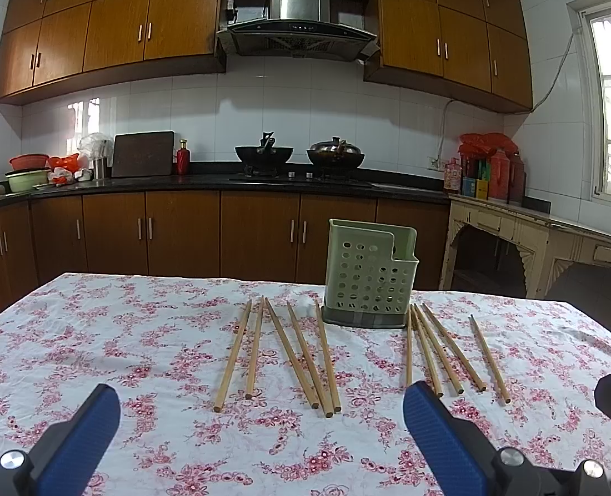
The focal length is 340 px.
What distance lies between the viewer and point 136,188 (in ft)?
5.06

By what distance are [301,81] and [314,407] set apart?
84.23 inches

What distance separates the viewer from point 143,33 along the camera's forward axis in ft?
5.00

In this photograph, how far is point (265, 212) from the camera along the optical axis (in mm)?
1637

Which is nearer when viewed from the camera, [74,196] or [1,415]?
[1,415]

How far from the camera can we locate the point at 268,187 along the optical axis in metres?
1.61

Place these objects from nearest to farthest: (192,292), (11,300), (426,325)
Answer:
(426,325) < (192,292) < (11,300)

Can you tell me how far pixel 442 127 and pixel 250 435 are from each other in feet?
7.89

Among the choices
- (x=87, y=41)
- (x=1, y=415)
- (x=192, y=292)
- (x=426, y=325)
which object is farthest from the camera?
(x=87, y=41)

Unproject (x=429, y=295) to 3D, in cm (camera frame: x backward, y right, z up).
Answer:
(-65.1, 25.2, -9.0)

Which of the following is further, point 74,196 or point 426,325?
point 74,196

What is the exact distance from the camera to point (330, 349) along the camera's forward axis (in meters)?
0.42

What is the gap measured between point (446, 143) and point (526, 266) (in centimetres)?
143.6

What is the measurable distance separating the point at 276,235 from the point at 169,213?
54.3 cm

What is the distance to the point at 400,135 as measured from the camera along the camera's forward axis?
2.17 meters

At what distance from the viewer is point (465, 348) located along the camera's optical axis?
0.45 metres

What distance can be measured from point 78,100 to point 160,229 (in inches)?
53.98

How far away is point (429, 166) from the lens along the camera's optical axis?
7.316 feet

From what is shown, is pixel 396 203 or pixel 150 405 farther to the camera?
pixel 396 203

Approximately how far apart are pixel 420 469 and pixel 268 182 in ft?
4.97

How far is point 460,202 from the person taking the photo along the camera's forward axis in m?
1.56

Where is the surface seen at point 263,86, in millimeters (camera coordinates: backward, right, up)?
(-2030, -241, 1054)

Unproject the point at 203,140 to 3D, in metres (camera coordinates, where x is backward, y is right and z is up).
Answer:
(-2.065, -0.636, 0.714)
